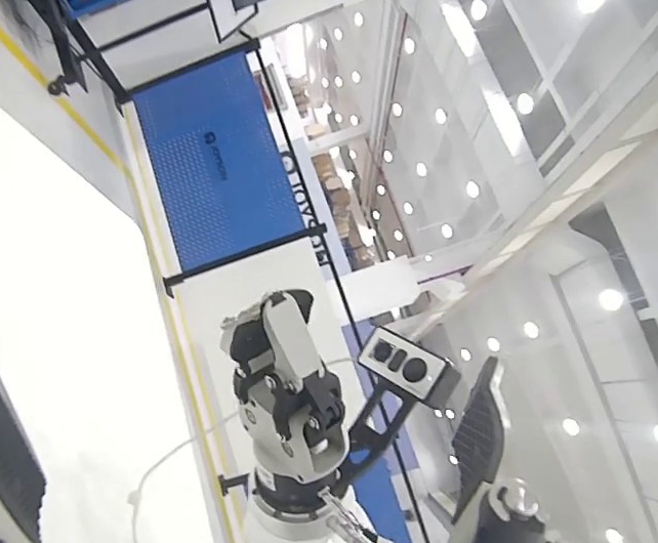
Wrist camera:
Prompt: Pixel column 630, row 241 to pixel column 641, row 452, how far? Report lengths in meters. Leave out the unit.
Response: 2.69

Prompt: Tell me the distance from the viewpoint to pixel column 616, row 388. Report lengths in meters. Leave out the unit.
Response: 6.70

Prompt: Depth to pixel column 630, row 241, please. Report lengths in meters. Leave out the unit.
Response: 6.84

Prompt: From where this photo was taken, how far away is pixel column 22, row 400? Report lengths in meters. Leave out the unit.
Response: 0.32

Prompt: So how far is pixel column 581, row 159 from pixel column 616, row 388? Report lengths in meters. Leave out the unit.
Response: 2.92

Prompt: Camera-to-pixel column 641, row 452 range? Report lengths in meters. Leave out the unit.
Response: 6.55

